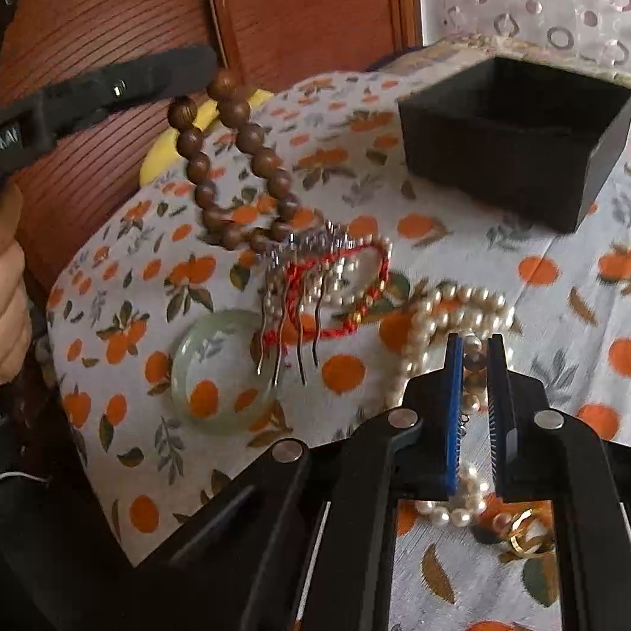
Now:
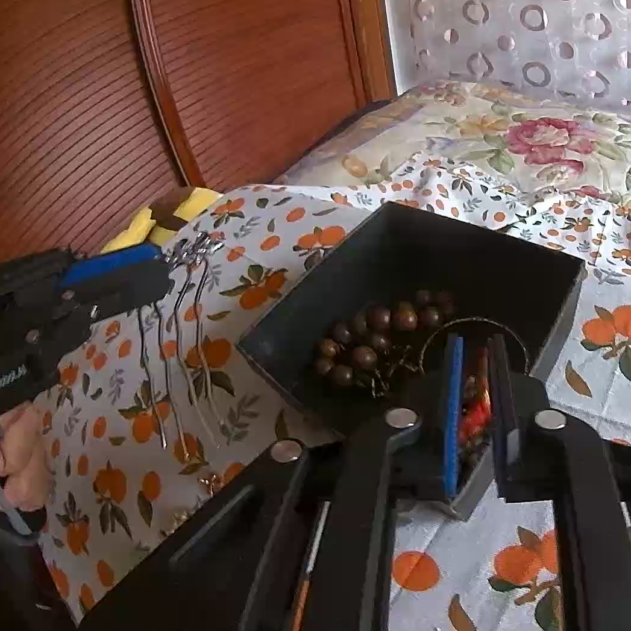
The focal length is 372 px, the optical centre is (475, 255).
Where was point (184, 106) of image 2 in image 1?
[240, 28]
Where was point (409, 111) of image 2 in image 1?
[445, 54]
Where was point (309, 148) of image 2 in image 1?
hidden
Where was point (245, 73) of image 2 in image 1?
[298, 5]
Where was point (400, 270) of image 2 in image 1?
[499, 103]
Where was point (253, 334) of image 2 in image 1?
[413, 100]
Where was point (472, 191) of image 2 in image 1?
hidden
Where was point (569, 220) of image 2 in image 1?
hidden
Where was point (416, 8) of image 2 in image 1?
out of view
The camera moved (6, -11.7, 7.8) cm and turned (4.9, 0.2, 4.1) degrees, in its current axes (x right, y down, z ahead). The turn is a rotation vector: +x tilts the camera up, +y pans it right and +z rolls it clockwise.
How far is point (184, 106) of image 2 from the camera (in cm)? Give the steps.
In image 1: (240, 28)
Lens distortion: too large to triangulate
Estimated depth ≈ 62.2 cm
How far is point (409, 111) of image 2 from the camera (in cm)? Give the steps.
In image 1: (445, 54)
Lens distortion: too large to triangulate
Estimated depth ≈ 113.7 cm
